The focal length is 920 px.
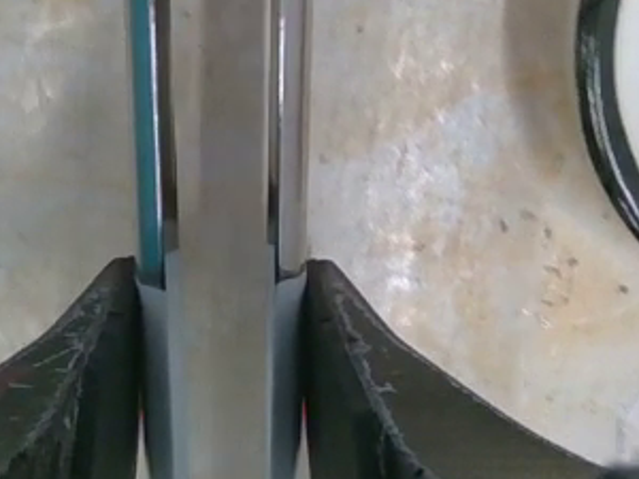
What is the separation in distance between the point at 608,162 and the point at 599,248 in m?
0.028

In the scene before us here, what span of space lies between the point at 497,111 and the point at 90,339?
0.083 m

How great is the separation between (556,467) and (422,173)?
0.087 metres

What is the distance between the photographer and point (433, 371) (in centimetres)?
10.2

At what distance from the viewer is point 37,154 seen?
0.482 feet

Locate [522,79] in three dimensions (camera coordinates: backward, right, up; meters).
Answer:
(-0.156, 0.034, 0.027)

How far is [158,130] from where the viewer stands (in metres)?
0.147

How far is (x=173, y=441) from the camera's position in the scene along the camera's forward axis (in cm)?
16.1

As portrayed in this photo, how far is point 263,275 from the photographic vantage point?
0.513ft

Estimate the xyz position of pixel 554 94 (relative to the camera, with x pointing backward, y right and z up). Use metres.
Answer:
(-0.157, 0.039, 0.025)

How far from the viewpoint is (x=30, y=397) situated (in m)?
0.090

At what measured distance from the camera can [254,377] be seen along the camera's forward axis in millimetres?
161

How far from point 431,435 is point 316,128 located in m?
0.078

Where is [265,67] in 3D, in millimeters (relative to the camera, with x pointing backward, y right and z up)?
(-148, -9, 28)

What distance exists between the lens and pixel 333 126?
0.153m

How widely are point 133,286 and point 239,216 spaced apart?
30 mm

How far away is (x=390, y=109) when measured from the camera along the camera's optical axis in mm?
154
